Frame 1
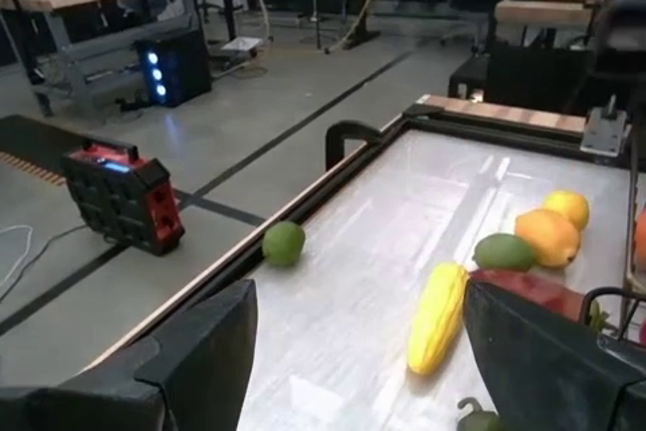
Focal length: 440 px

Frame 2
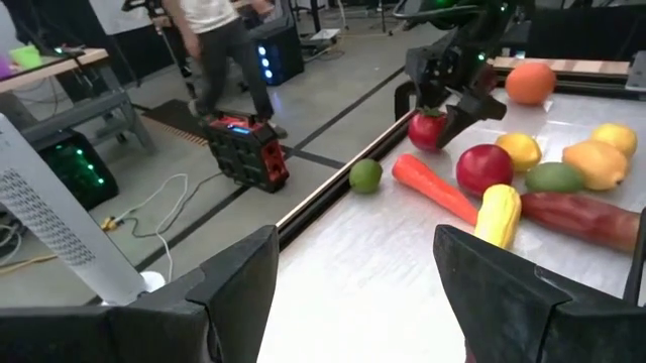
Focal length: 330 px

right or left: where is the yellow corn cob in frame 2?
Right
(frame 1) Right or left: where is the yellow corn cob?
Right
